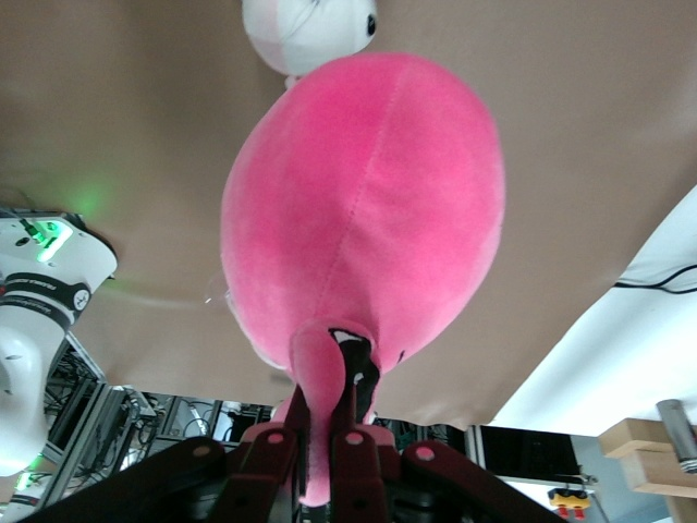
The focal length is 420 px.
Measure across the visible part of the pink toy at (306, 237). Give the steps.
Actual span ≈ 11.6 cm
Edge pixels: (227, 182), (440, 332)
Apparent span = √((440 − 227)² + (332 − 182)²) = 261 px
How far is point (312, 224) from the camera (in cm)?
16.4
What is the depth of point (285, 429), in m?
0.123
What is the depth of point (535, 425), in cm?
133.7
